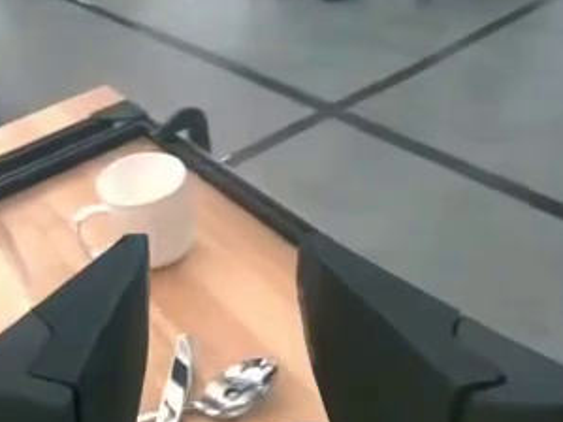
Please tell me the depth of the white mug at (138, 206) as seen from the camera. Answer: approx. 54.8 cm
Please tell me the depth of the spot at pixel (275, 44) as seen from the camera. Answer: approx. 332.0 cm
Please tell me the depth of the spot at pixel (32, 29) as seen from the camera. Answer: approx. 391.5 cm
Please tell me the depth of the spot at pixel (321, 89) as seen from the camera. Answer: approx. 283.7 cm
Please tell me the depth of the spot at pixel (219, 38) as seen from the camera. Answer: approx. 344.2 cm
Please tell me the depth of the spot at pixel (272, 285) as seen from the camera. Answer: approx. 58.1 cm
